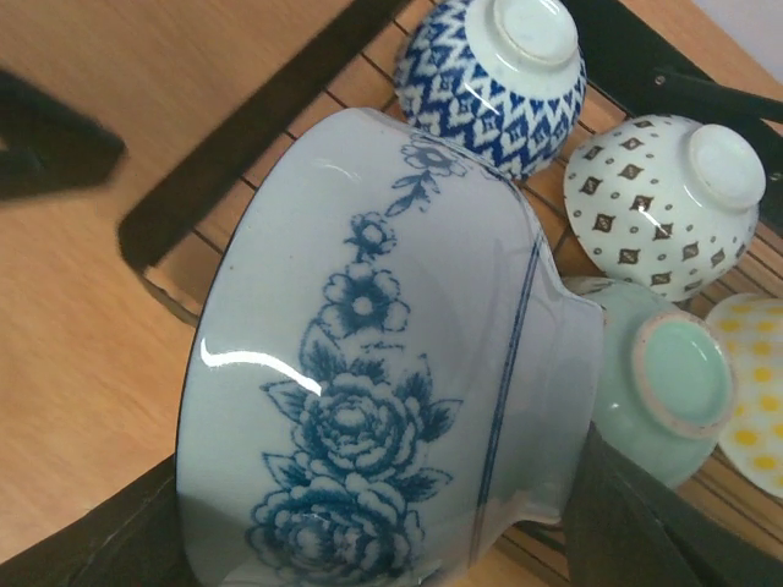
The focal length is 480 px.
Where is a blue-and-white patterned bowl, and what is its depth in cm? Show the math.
Location: (491, 80)
Opposite edges: (419, 27), (578, 113)
Apparent span = sqrt((578 - 419)**2 + (113 - 27)**2) = 181 px
True span ~ 9.8 cm
Distance = focal length * true span / apparent span = 480 * 9.8 / 181 = 26.0 cm
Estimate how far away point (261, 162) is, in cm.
25.2
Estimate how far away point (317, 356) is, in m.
0.066
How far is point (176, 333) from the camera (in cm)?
23.1
